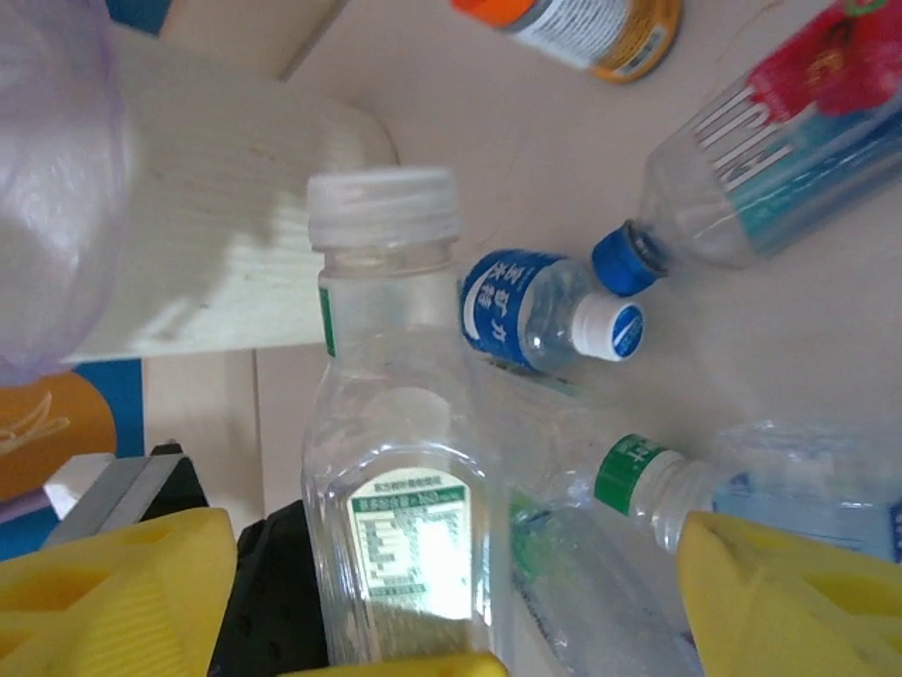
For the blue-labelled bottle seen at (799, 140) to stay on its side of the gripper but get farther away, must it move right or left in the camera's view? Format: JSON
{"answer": "right"}
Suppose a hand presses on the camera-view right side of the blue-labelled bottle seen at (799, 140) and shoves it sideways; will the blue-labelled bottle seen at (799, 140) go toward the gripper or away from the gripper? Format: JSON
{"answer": "toward the gripper"}
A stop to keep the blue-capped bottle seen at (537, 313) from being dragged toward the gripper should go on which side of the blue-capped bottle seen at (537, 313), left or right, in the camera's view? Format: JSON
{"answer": "left"}
